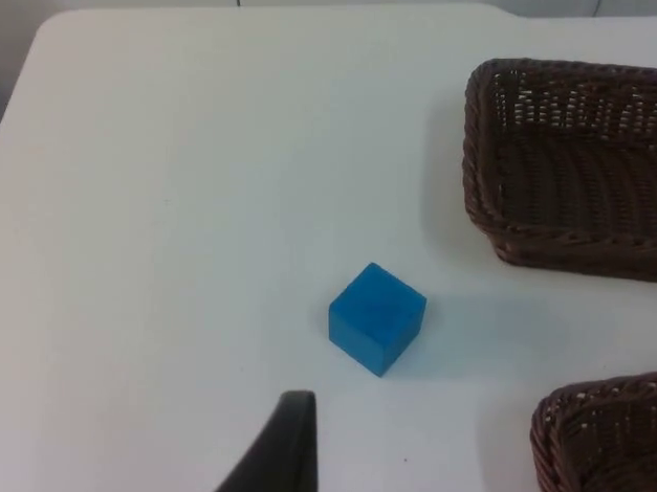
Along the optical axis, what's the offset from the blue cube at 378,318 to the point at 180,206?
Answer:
around 4.7 inches
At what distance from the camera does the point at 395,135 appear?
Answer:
around 23.5 inches
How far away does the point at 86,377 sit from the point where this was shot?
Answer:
around 18.1 inches
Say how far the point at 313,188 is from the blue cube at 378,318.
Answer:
around 6.7 inches
